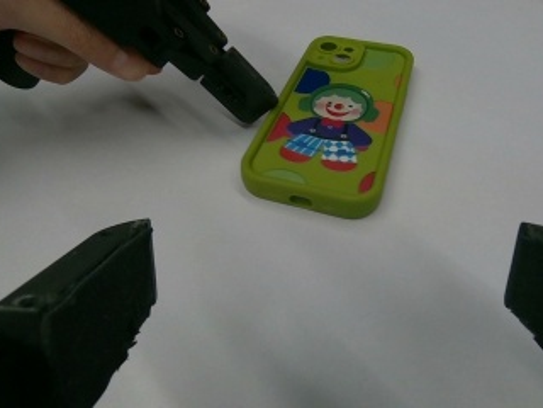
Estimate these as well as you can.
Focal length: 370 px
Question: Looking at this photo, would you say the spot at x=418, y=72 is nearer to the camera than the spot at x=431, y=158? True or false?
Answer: false

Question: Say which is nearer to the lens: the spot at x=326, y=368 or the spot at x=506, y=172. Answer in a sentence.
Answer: The spot at x=326, y=368 is in front.

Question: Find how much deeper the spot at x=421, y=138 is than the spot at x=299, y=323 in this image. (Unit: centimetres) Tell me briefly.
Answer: About 6.1 cm further away.

